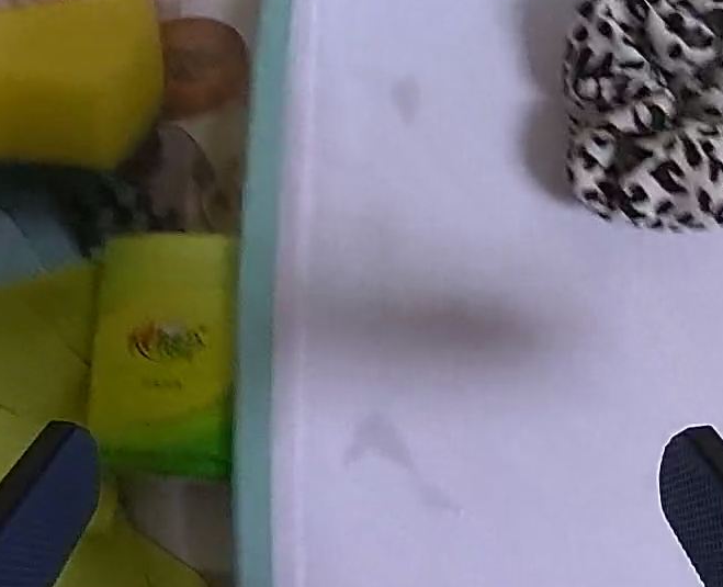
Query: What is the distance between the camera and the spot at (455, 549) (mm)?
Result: It's about 165 mm away.
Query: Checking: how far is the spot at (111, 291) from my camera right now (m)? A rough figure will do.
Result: That's 0.17 m.
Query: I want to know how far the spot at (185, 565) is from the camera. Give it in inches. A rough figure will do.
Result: Around 7 in.
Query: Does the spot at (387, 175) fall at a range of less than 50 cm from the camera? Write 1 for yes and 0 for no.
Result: 1
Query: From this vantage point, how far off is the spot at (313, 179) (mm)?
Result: The camera is 191 mm from the spot at (313, 179).
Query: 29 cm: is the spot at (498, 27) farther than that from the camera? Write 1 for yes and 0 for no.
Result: 0
